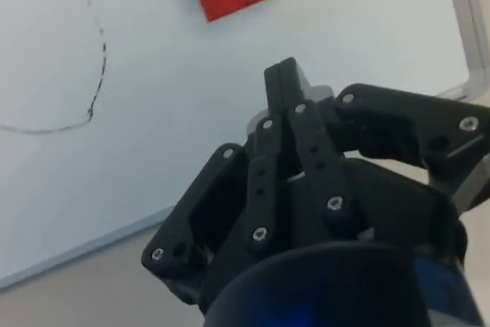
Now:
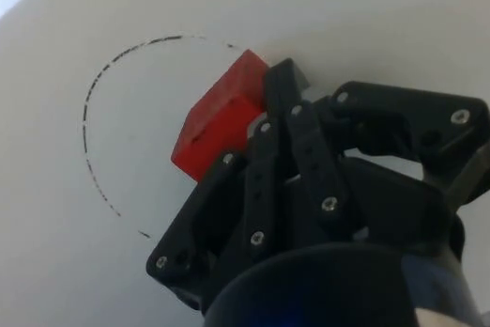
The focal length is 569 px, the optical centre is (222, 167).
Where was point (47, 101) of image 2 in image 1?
out of view
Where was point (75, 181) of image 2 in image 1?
out of view
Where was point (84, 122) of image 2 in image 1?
out of view
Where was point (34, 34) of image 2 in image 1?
out of view
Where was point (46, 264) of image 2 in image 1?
out of view
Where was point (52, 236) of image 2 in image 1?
out of view
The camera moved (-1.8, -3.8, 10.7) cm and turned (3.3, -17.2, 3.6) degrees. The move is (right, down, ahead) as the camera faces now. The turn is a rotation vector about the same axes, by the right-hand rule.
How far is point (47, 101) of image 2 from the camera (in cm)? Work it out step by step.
In image 1: out of view, so can't triangulate
Depth ≈ 30.9 cm
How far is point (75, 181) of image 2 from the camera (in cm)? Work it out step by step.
In image 1: out of view, so can't triangulate
Depth ≈ 33.6 cm
